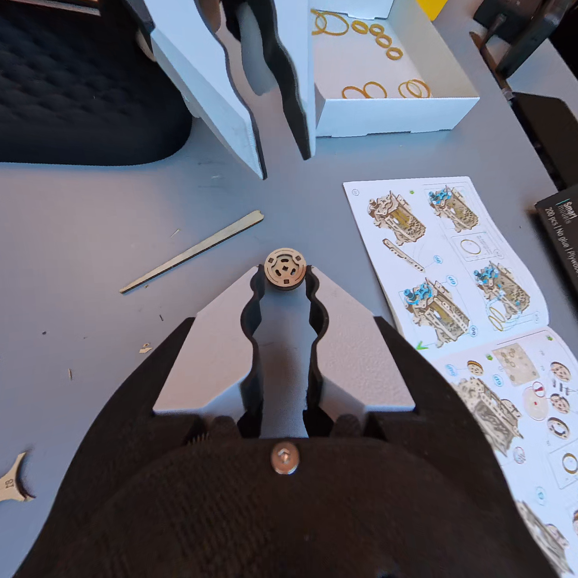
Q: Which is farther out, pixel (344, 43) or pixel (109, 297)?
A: Pixel (344, 43)
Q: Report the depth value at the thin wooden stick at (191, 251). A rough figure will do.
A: 16 cm
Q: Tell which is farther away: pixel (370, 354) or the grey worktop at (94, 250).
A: The grey worktop at (94, 250)
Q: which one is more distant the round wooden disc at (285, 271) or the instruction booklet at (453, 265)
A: The instruction booklet
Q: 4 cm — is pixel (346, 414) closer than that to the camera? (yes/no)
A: No
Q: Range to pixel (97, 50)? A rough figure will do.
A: 17 cm
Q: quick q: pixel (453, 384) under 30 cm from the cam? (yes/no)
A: Yes
